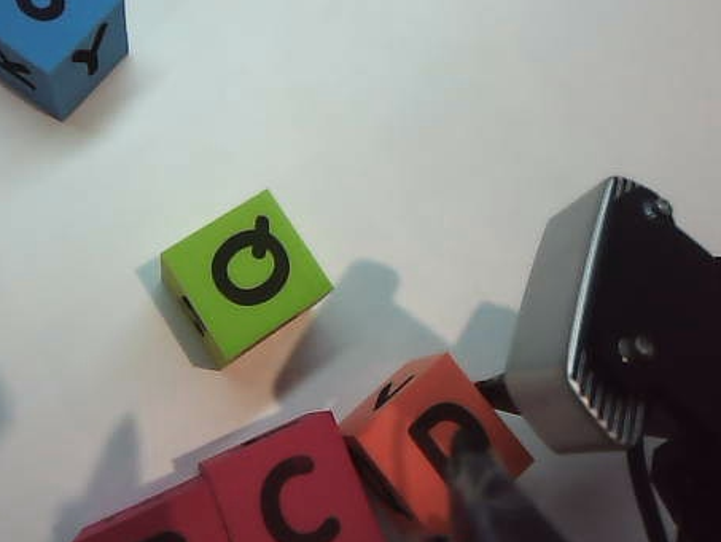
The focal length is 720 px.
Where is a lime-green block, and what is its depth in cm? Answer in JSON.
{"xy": [242, 274], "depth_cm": 28.5}
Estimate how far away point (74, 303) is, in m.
0.320
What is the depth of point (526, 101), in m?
0.391
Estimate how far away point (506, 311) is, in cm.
35.0
